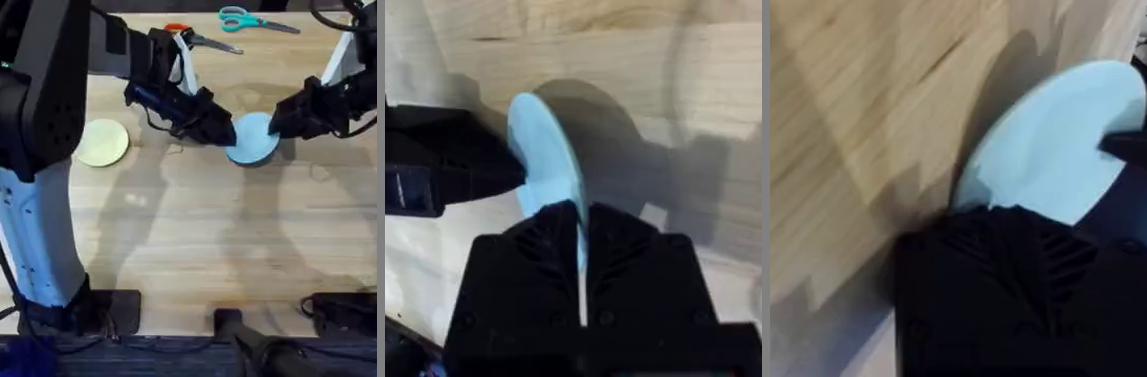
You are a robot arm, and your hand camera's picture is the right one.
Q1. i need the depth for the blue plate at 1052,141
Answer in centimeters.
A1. That's 20.1 cm.

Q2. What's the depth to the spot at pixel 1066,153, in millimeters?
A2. It's roughly 210 mm from the lens.

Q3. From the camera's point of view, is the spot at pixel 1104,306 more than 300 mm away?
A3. No

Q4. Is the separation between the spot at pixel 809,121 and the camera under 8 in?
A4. Yes

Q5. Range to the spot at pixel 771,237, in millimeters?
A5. The camera is 90 mm from the spot at pixel 771,237.

